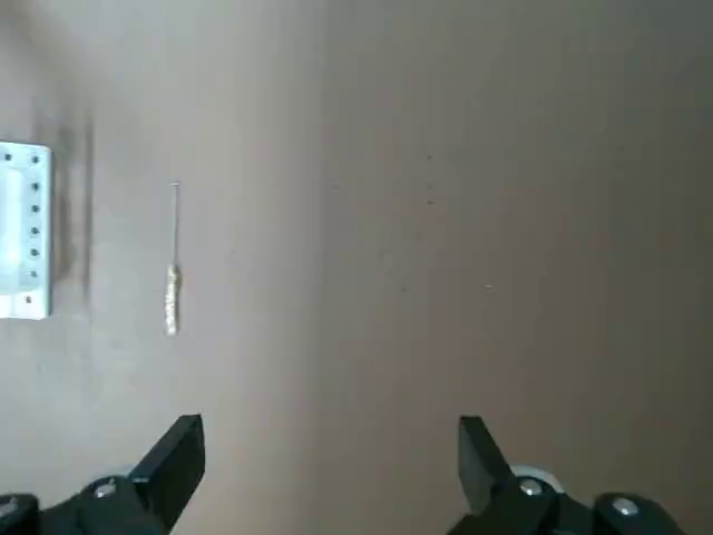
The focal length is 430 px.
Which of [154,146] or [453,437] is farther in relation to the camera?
[453,437]

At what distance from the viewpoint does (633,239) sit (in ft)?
1.827

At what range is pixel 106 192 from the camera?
542 millimetres

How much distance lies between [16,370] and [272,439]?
347mm

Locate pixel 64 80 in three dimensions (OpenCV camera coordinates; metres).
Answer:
(-0.363, -0.233, 0.529)

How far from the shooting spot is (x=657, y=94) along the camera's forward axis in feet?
1.773

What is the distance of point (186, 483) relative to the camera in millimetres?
126

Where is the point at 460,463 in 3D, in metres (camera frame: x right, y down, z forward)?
(0.032, 0.060, 0.133)

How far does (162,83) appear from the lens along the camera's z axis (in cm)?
53.1

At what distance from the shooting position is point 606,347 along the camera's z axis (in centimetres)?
56.9

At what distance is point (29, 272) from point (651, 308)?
805mm

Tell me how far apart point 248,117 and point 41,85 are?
0.258 metres

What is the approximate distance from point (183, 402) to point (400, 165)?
0.420 meters

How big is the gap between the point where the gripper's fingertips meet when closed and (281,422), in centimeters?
45.3

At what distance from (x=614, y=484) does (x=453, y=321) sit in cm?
32.1

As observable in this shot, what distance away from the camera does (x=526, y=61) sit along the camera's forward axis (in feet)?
1.754

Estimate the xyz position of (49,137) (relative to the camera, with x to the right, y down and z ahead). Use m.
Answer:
(-0.386, -0.165, 0.535)

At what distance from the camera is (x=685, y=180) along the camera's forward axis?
0.550m

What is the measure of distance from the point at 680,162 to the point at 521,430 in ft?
1.328

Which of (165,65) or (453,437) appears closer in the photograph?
(165,65)

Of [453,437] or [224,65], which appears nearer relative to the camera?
[224,65]

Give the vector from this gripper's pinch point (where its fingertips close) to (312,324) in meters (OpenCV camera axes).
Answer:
(-0.051, 0.018, 0.406)

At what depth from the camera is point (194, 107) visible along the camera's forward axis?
21.02 inches

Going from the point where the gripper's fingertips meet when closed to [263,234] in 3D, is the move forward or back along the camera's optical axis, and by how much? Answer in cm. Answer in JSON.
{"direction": "forward", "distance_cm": 39.4}

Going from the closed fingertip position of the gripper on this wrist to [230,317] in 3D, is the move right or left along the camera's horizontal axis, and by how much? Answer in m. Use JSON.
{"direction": "left", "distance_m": 0.157}
